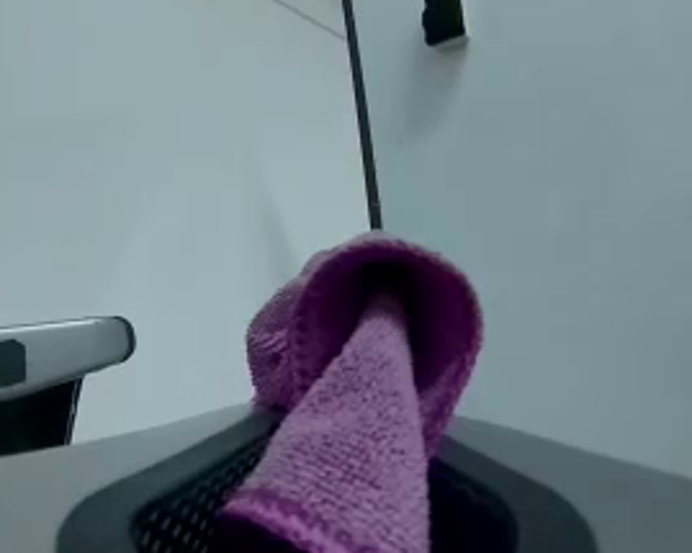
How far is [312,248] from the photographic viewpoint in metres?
1.042

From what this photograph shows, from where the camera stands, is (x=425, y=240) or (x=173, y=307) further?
(x=173, y=307)

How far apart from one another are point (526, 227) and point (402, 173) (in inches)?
7.31

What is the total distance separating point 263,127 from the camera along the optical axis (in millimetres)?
979

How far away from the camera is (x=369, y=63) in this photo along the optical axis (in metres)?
0.555

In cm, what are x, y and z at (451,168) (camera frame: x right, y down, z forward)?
(13.3, -13.4, 46.5)

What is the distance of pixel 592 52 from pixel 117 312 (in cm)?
83.2

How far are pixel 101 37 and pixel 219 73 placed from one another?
12.27 inches

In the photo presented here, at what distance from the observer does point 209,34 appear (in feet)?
2.901

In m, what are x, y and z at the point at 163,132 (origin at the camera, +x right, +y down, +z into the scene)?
(-0.407, -0.312, 0.771)

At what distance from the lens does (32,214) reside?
0.570 metres

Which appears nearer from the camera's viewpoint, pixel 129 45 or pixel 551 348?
pixel 551 348

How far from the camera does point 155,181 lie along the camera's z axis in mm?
748

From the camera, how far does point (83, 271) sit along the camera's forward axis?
0.629 meters

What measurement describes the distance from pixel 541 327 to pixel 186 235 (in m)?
0.688

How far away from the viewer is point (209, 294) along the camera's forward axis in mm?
810

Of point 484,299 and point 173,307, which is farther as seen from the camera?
point 173,307
